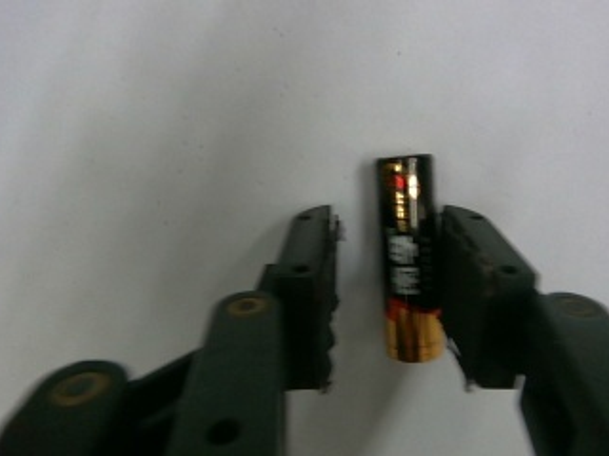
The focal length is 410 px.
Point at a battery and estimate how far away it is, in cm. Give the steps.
Position in the image: (408, 217)
Edges: (403, 155), (416, 362)
Span in the image = sqrt((416 - 403)**2 + (362 - 155)**2) = 207 px
Real span ~ 4.9 cm
Distance from the camera = focal length * real span / span in the image = 410 * 4.9 / 207 = 9.7 cm
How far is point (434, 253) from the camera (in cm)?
9.8
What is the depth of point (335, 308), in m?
0.109
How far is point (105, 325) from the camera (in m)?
0.110
